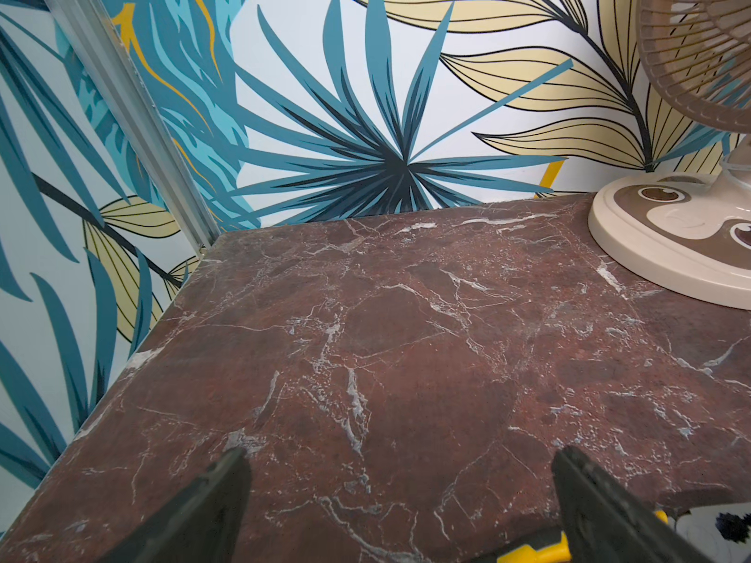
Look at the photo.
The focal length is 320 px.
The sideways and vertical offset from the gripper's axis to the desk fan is ten inches to the right and five inches up.
